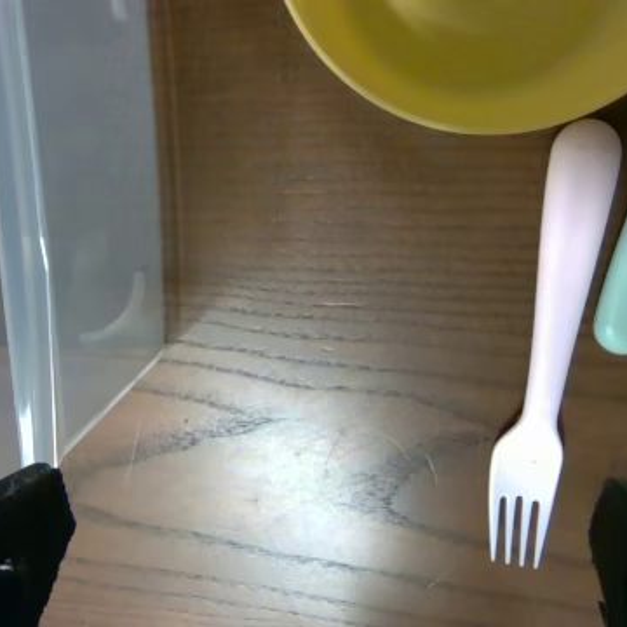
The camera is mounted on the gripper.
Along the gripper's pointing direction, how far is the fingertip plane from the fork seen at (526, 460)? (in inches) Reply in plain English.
Measured along the approach axis, the fingertips are short of the fork seen at (526, 460) by 3.8 inches.

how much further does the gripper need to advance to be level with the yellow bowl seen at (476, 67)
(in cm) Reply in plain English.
Along where the gripper points, the separation between its tips and the yellow bowl seen at (476, 67) is 12.7 centimeters.

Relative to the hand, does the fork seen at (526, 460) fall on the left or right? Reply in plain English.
In this image, the fork seen at (526, 460) sits on the gripper's right.

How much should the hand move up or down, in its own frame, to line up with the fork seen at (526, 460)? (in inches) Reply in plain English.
For the arm to point straight at the fork seen at (526, 460), its up/down shift in the gripper's own frame is 2.6 inches down.

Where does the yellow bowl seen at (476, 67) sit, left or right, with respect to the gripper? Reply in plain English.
Aligning the TCP with the yellow bowl seen at (476, 67) requires a shift to the right.

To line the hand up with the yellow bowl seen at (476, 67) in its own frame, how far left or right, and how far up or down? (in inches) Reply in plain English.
In the gripper's frame, pointing the fingers straight at the yellow bowl seen at (476, 67) calls for a shift of 1.9 inches to the right and 2.7 inches up.

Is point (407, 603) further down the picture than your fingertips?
Yes.

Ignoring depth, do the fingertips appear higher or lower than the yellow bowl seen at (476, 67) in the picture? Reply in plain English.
The fingertips are lower in the picture.

